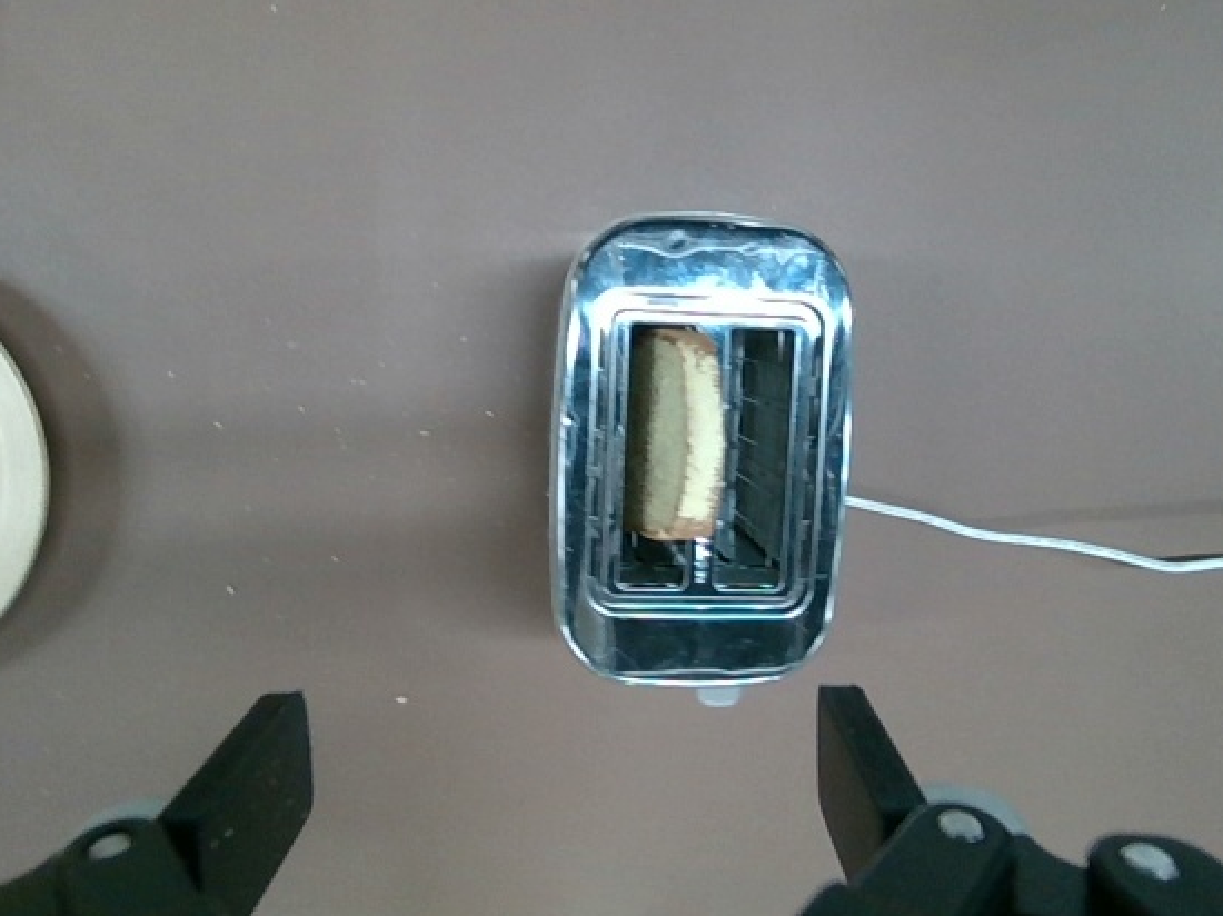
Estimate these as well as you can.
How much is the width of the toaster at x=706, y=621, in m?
0.153m
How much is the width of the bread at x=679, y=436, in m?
0.051m
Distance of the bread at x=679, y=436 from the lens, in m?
0.432m
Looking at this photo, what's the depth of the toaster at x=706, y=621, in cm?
44.6cm
